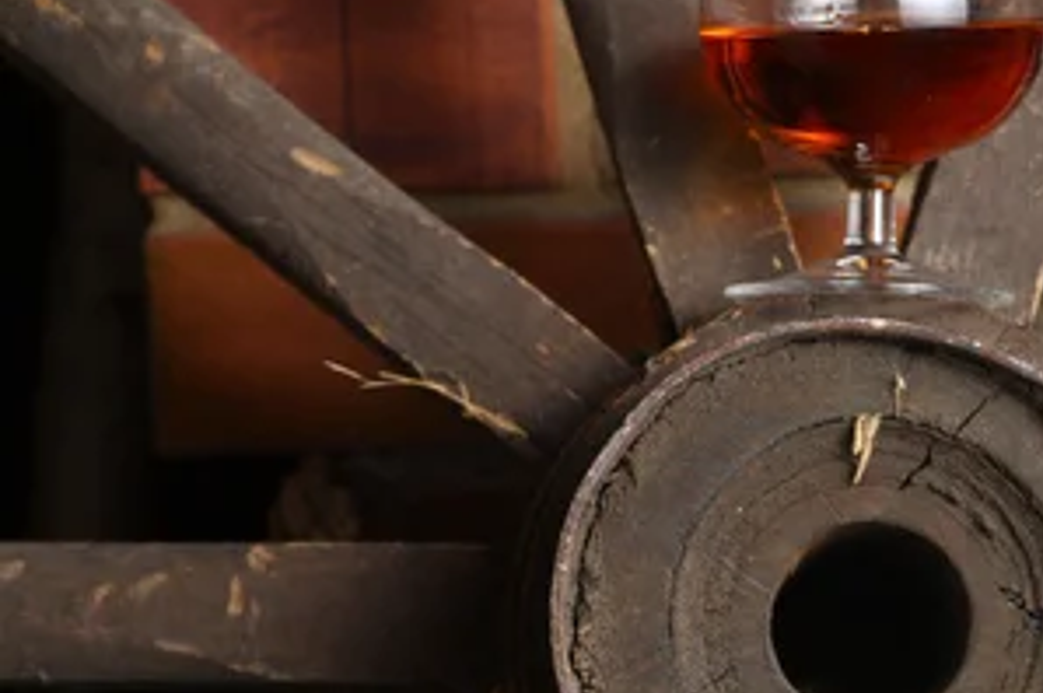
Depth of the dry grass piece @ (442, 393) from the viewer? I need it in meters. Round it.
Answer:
1.19 meters
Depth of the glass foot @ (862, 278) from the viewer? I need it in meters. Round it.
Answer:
1.17 meters
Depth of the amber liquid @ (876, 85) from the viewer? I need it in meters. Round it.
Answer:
1.15 meters
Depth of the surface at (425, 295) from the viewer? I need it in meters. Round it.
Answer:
1.19 meters
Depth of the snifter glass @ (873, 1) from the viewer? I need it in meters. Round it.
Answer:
1.16 meters
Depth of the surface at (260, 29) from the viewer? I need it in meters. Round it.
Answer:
1.33 meters
